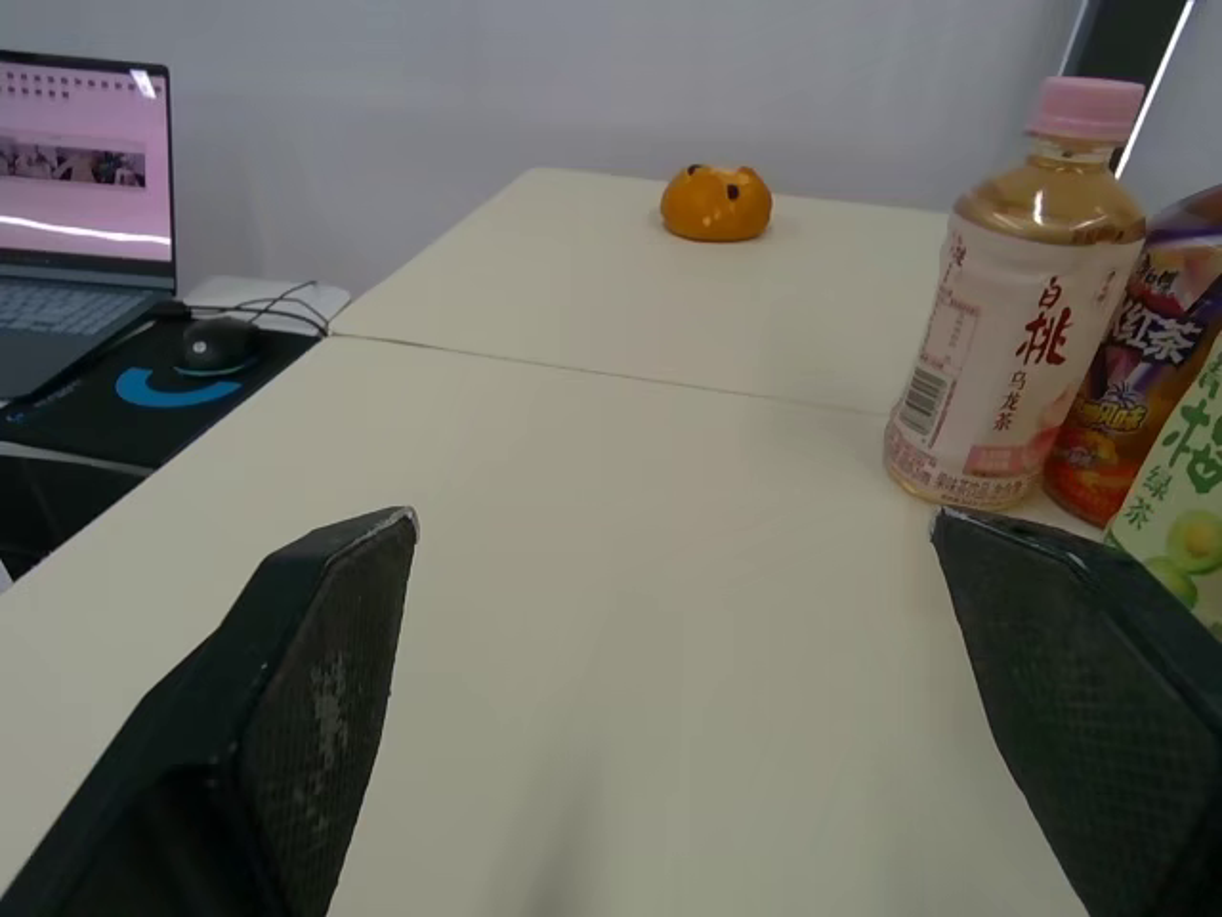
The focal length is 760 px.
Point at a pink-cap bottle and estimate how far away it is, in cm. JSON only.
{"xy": [1012, 318], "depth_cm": 25.7}
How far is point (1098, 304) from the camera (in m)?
0.25
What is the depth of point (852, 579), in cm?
26.5
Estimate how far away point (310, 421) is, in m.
0.33
